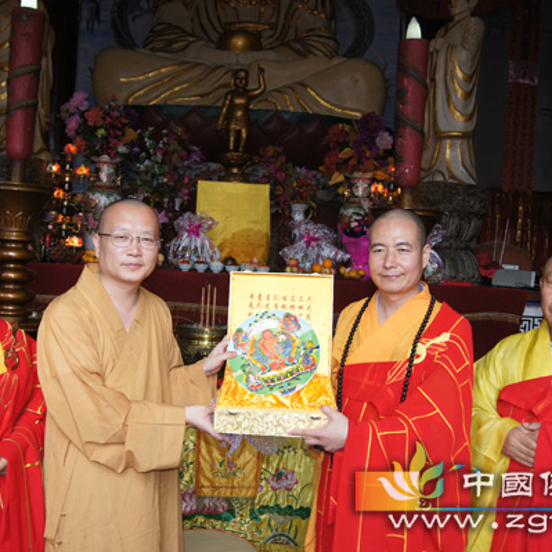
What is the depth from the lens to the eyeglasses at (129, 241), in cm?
166.0
